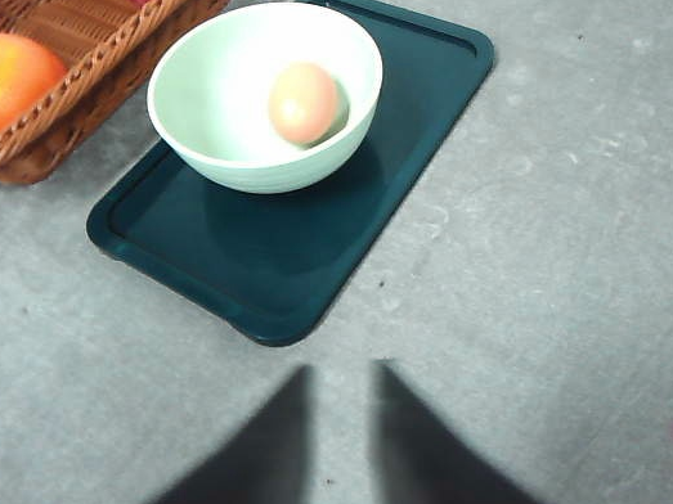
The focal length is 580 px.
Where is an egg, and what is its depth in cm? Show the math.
Location: (303, 102)
Edge pixels: (293, 142), (313, 64)
Size in pixels = √((313 − 293)² + (142 − 64)²) = 81 px
Actual size ≈ 5.1 cm
Depth = focal length × actual size ÷ size in pixels = 580 × 5.1 ÷ 81 = 36.5 cm
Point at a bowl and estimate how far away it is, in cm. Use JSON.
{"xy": [211, 81], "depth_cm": 37.0}
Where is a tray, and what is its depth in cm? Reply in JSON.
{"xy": [263, 261], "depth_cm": 33.5}
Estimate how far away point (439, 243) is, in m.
0.336
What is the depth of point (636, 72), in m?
0.392
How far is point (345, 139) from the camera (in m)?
0.313
